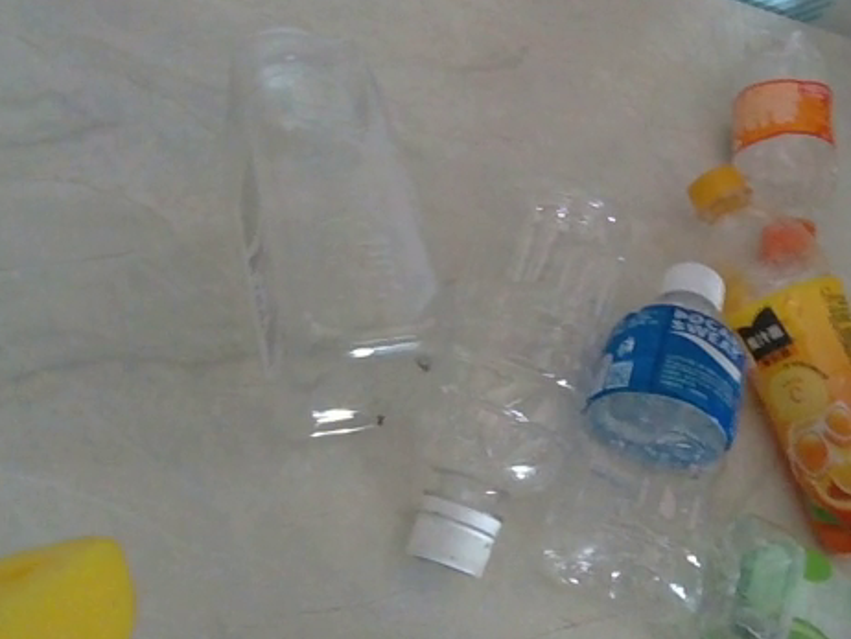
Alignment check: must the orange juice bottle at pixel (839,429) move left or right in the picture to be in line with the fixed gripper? left
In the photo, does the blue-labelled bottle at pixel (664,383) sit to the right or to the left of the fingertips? right
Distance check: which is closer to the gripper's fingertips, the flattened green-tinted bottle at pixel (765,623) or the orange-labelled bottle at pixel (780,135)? flattened green-tinted bottle
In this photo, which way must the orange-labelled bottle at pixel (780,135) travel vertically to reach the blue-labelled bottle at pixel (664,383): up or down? down
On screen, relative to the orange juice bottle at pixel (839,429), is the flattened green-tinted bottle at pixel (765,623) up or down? down
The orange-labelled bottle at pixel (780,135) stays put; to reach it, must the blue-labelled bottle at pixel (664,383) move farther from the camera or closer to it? farther
